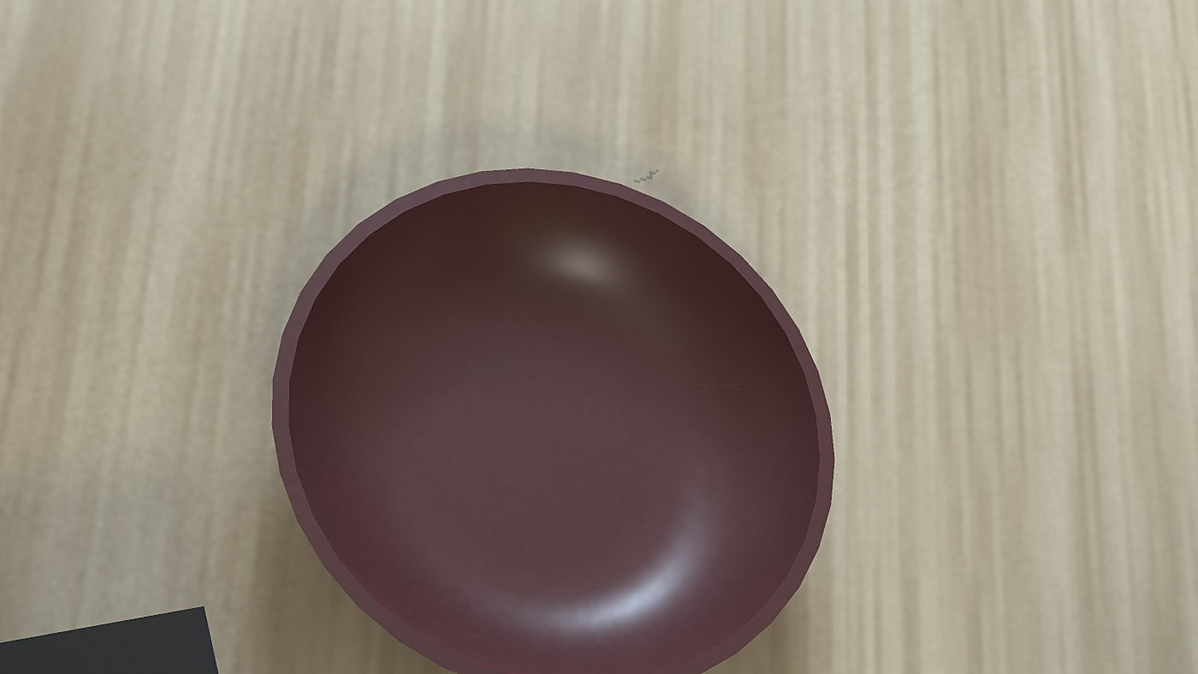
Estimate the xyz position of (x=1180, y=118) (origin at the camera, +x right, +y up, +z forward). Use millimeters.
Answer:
(133, 50, 515)

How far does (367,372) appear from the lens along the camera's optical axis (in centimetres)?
42.7

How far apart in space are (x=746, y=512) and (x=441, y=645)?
0.07m

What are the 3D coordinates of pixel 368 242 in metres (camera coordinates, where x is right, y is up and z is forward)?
(-0.043, 0.018, 0.424)

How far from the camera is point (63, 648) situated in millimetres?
352

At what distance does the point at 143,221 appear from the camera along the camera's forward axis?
0.44m

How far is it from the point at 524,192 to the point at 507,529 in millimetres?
66

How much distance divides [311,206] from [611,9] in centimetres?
8.5

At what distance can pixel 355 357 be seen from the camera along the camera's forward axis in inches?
16.77

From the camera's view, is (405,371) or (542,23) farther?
(542,23)

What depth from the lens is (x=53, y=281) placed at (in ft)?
1.40

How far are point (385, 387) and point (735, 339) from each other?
7.0cm

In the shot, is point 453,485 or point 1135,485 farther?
point 1135,485

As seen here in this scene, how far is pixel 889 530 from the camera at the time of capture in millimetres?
449

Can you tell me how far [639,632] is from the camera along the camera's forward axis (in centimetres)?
41.6

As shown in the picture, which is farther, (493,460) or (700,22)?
(700,22)

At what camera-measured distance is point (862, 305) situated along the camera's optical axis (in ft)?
1.54
